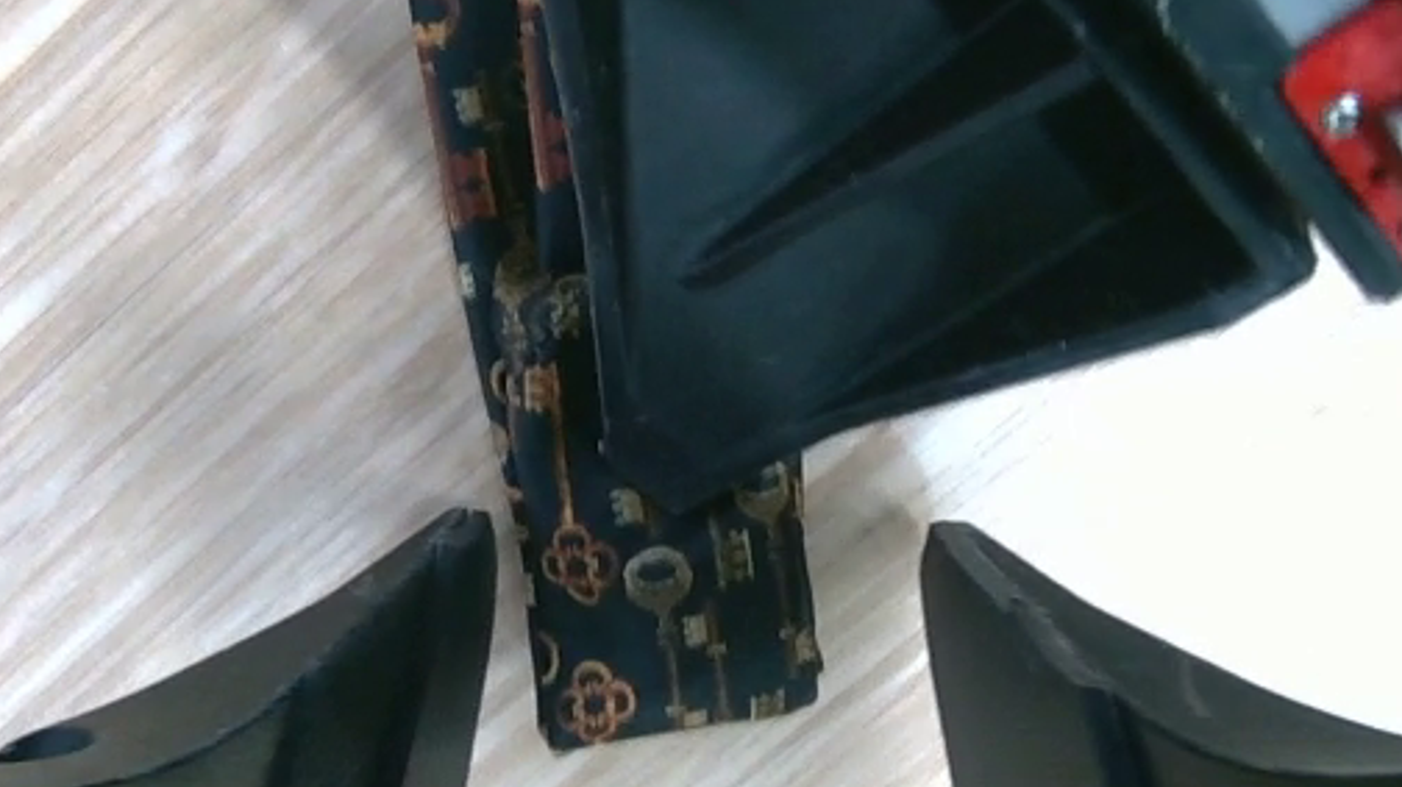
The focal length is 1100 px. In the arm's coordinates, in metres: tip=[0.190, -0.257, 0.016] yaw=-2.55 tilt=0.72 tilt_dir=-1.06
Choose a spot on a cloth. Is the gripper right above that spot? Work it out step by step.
Cloth: at (669, 615)
Where the gripper would land: (707, 545)
Gap right in the picture ≈ -0.005 m
Gap up in the picture ≈ -0.007 m
Picture right, in the arm's axes = (cos(yaw), sin(yaw)) = (cos(-2.55), sin(-2.55)) = (-0.830, -0.558)
Picture up, in the arm's axes = (-sin(yaw), cos(yaw)) = (0.558, -0.830)
Move = gap right × picture right + gap up × picture up = -0.005 × (-0.830, -0.558) + (-0.007) × (0.558, -0.830) = (0.000, 0.009) m
Goal = tip + move = (0.190, -0.257) + (0.000, 0.009) = (0.190, -0.248) m
Length of the move = √(0.000² + 0.009²) = 0.009 m
Lined up (within 0.02 m)? 0.009 < 0.02, so yes
